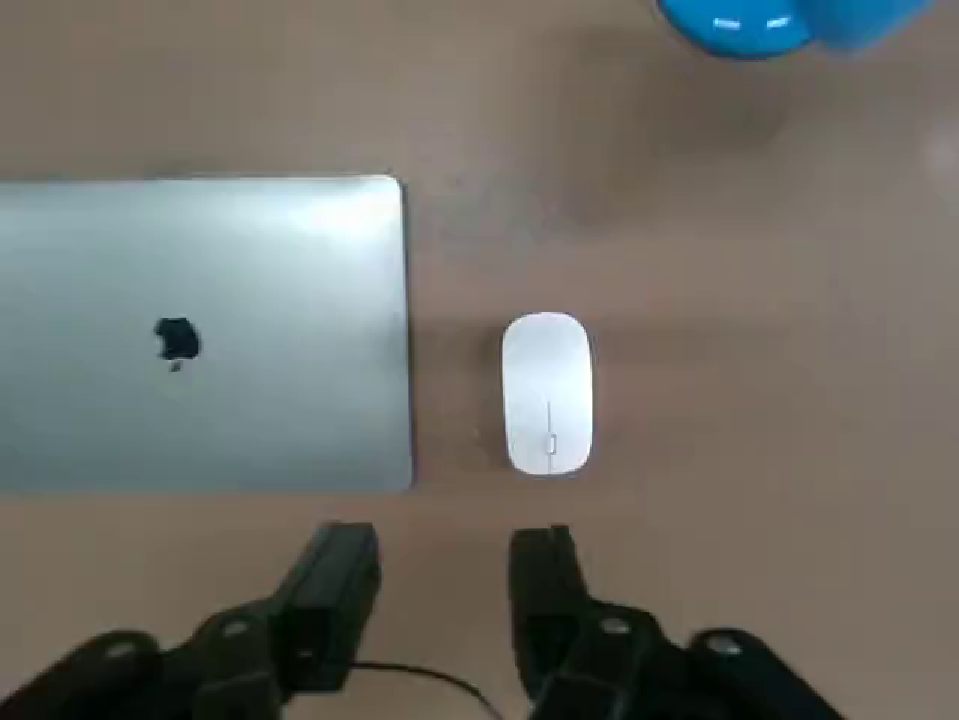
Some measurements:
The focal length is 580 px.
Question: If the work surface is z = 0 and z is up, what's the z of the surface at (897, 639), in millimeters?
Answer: Its height is 0 mm.

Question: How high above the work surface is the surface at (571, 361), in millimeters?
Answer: Its height is 15 mm.

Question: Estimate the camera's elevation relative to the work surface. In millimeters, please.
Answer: The camera is at 389 mm.

